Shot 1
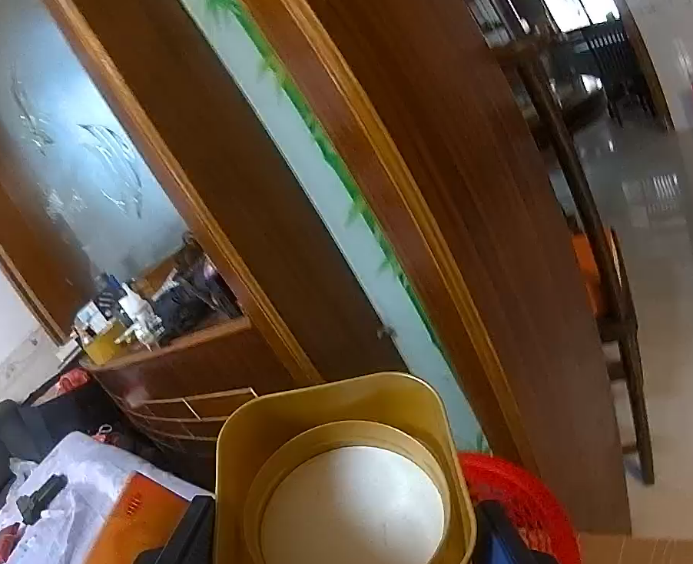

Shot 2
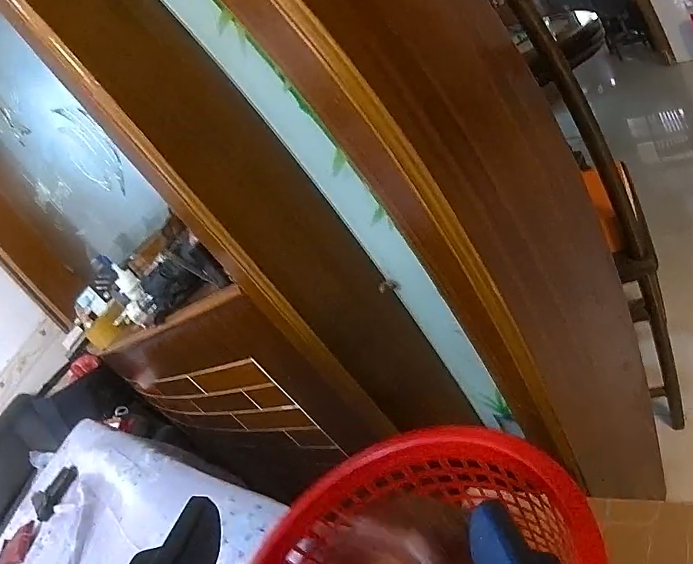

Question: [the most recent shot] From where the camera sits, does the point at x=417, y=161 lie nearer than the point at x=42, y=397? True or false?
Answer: true

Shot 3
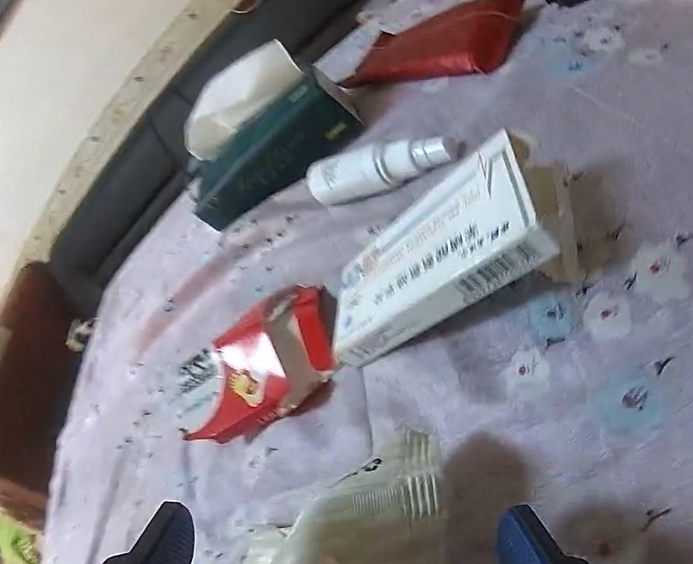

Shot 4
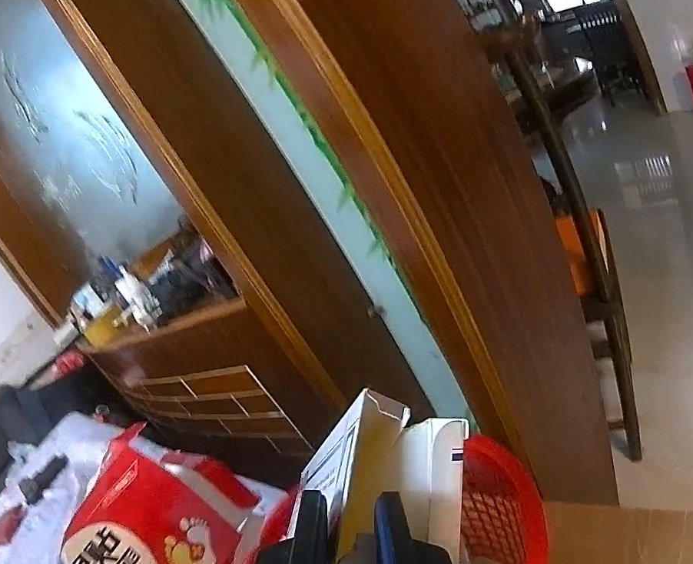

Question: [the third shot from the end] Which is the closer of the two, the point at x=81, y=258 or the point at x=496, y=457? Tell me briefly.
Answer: The closer one is the point at x=496, y=457.

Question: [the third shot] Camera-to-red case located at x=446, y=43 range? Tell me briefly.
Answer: Somewhere near 30.7 centimeters.

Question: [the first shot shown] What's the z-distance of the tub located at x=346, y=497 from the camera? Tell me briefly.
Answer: The tub located at x=346, y=497 sits about 12.5 centimeters away.

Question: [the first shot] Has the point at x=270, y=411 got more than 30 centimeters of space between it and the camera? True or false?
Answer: false

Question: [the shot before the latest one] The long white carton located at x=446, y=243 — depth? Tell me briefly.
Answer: About 16.9 centimeters from the camera.

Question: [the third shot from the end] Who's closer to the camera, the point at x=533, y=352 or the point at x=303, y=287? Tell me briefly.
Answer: Should be the point at x=533, y=352.

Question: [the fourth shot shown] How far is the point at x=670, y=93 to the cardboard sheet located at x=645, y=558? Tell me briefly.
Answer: Estimated: 379.4 centimeters.

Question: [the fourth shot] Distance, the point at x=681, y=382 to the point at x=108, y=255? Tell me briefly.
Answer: It's about 166.2 centimeters.

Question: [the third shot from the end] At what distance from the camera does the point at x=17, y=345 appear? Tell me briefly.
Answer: 170.3 centimeters or so.

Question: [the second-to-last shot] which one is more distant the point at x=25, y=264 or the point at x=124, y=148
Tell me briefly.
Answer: It's the point at x=25, y=264.

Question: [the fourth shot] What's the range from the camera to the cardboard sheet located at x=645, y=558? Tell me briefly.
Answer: Around 30.0 centimeters.

